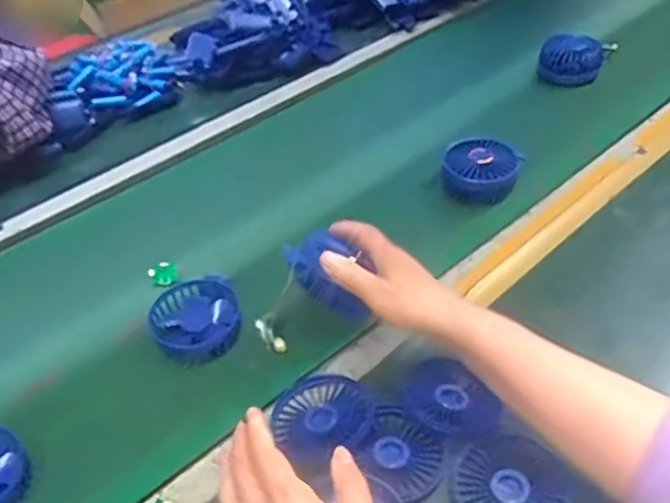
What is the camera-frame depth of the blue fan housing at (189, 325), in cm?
63.8
